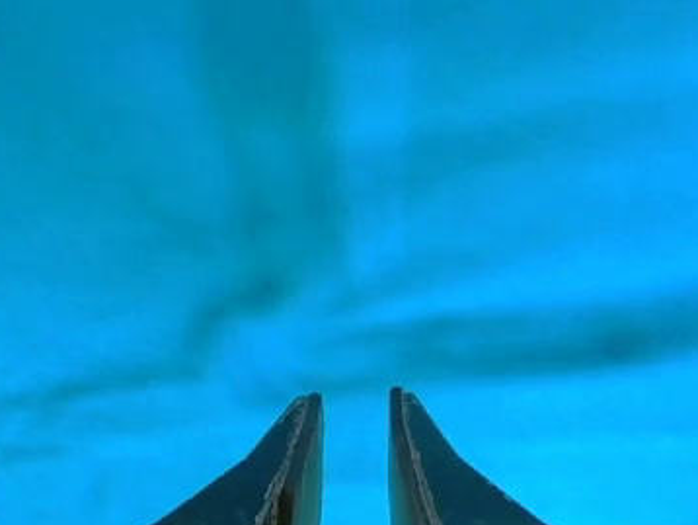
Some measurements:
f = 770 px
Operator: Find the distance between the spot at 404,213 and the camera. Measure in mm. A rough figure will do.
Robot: 157 millimetres
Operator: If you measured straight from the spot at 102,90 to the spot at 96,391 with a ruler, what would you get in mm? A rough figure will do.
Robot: 77 millimetres
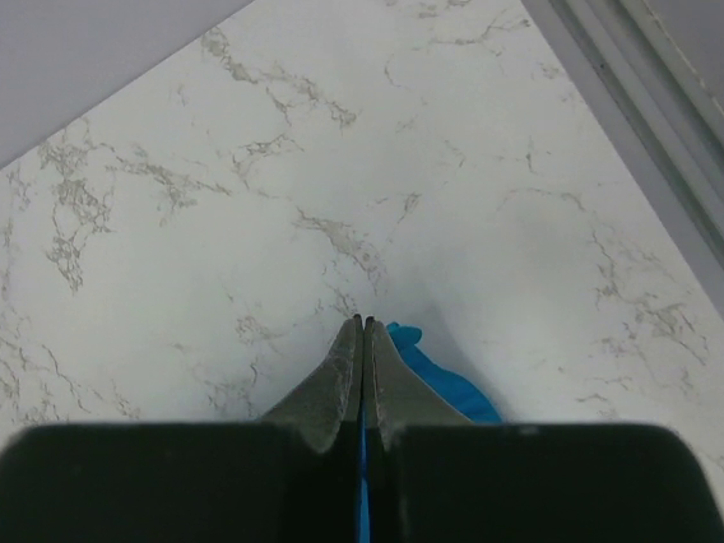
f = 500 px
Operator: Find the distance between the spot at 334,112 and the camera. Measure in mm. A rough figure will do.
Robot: 327 millimetres
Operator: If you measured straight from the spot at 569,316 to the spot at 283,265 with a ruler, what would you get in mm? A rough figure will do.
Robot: 173 millimetres
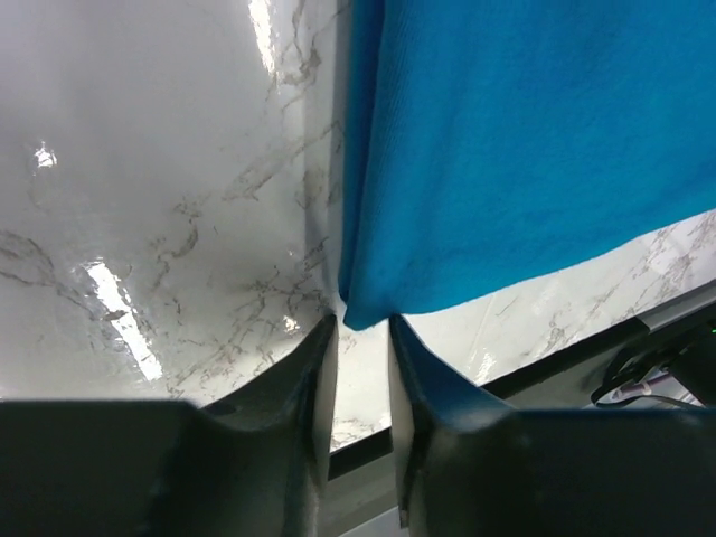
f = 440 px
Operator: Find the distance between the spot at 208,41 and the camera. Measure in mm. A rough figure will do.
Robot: 76 millimetres
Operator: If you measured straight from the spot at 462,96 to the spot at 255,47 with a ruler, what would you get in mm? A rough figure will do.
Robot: 50 millimetres
